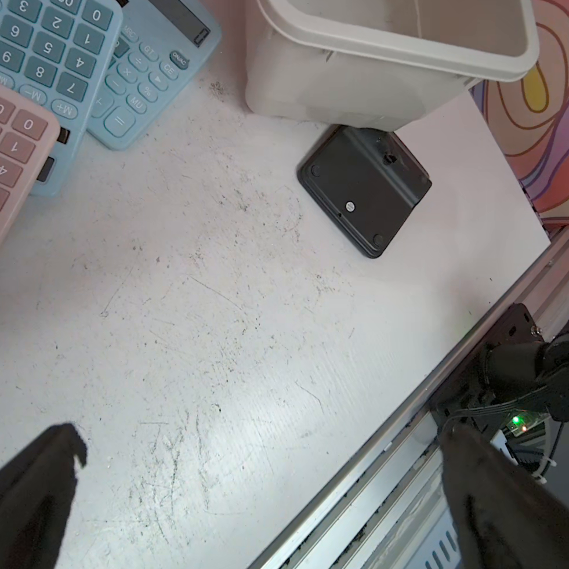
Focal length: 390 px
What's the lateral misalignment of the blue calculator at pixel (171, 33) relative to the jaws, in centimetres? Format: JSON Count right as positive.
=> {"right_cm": -7.4}
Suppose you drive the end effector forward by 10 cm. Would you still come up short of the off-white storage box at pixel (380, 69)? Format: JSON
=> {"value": true}
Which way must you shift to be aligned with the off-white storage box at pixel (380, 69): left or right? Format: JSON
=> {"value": "right"}
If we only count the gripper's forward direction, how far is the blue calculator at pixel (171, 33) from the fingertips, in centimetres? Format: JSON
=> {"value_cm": 31.7}
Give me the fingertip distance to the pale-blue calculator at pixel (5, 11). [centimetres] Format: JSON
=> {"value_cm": 30.3}
